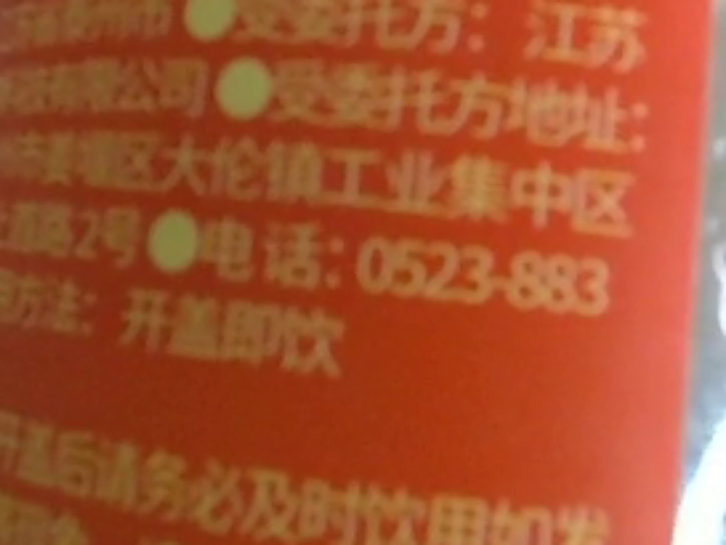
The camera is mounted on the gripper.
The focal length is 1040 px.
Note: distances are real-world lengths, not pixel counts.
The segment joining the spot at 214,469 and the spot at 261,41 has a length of 0.021 metres.
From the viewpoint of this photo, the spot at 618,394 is 0.048 metres away.
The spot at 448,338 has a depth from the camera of 0.048 metres.
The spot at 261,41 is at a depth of 0.051 metres.
